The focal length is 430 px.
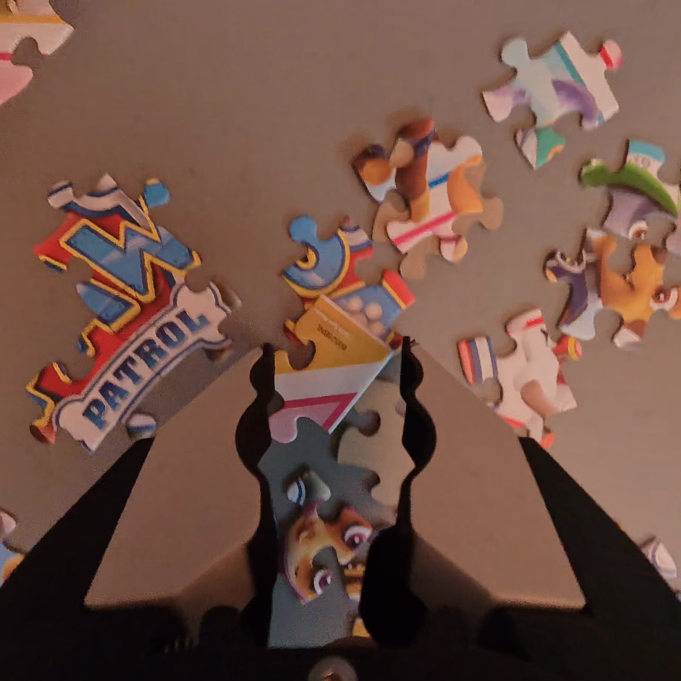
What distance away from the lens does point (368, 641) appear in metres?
0.15

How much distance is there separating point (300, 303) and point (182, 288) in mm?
43

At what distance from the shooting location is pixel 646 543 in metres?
0.16

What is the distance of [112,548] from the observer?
0.212ft

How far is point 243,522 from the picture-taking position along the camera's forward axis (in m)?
0.07

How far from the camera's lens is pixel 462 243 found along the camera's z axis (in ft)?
0.53

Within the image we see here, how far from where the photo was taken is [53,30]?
0.16 metres

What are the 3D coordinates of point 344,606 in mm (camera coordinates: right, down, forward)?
(1, 101, 150)

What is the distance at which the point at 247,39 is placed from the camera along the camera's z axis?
166 mm

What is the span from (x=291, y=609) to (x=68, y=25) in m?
0.22

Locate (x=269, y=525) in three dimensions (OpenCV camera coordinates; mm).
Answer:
(-13, 33, 71)

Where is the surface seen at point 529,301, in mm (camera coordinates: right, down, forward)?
(71, -13, 163)

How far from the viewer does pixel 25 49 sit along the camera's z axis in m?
0.16

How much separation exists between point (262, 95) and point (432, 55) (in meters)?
0.06

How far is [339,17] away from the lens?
0.17 m
